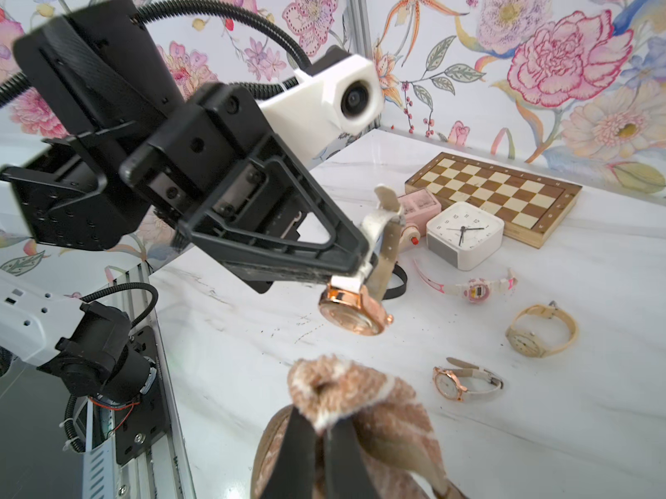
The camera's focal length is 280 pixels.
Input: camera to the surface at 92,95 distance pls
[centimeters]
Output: 13cm
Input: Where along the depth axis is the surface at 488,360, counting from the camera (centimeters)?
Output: 34cm
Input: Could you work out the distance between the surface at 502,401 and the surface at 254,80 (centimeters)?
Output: 72cm
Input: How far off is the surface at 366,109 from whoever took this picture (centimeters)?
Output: 17cm
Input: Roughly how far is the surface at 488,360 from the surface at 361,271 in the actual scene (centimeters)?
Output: 31cm
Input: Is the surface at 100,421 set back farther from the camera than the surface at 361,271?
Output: Yep
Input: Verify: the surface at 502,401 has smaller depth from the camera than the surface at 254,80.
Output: Yep
